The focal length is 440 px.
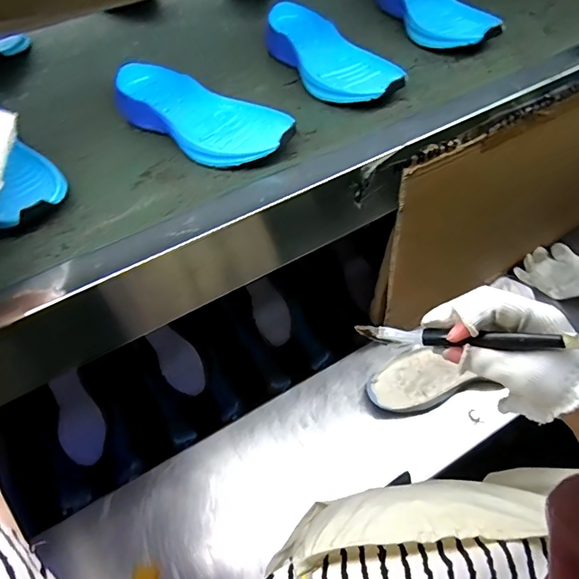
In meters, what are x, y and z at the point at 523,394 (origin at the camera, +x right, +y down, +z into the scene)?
(0.175, 0.079, 0.327)

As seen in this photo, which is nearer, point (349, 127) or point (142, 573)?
point (349, 127)

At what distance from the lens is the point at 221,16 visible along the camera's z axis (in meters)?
0.72

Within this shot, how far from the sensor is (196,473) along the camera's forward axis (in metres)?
0.69

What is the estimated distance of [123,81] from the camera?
1.677 feet

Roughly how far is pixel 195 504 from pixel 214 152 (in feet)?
1.68

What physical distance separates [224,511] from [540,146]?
839mm

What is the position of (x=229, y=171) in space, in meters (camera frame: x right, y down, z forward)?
(-0.063, -0.123, 0.460)

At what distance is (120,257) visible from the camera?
39.3 centimetres

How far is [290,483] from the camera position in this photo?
678mm

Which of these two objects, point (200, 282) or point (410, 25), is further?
point (200, 282)

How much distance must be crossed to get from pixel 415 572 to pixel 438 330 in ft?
0.59

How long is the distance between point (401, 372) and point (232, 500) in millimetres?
340

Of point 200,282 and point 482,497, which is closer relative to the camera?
point 482,497

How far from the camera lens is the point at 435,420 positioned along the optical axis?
0.71 m

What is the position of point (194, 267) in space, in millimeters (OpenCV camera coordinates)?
(-162, -38, 751)

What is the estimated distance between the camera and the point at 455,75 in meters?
0.55

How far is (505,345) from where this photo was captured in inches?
13.03

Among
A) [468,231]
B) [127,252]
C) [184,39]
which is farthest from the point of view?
[468,231]

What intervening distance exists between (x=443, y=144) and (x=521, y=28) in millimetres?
280

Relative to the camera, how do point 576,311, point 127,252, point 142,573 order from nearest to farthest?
point 127,252 < point 142,573 < point 576,311

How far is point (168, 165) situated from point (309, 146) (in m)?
0.15

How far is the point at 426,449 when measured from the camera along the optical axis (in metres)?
0.70
